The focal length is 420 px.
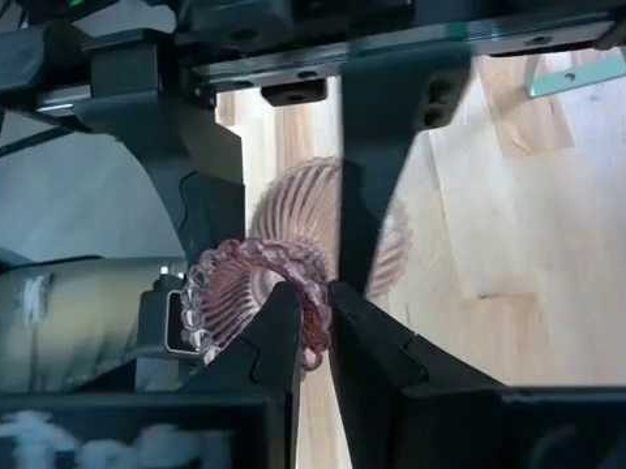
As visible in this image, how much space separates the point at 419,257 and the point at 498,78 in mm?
149

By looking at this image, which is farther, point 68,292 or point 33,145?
point 33,145

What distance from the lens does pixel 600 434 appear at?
0.04 metres

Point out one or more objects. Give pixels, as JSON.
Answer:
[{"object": "pink holder", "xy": [316, 254]}]

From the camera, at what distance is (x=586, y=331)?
0.852 ft

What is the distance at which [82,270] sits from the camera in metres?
0.59

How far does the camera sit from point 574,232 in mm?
278

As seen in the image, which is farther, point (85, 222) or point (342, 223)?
point (85, 222)

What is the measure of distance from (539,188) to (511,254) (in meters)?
0.05

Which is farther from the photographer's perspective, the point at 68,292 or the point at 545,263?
the point at 68,292

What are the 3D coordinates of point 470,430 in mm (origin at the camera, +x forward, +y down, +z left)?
(43, 19, -15)

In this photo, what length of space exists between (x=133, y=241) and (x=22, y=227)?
613 millimetres

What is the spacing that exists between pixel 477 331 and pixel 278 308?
0.736ft

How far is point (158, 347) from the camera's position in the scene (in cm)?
28.1

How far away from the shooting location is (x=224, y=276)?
12.5 cm

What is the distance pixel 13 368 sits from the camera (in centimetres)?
56.0

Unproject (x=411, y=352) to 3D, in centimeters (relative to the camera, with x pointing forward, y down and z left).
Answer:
(7.0, 1.9, -1.6)

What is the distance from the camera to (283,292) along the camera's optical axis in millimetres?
96
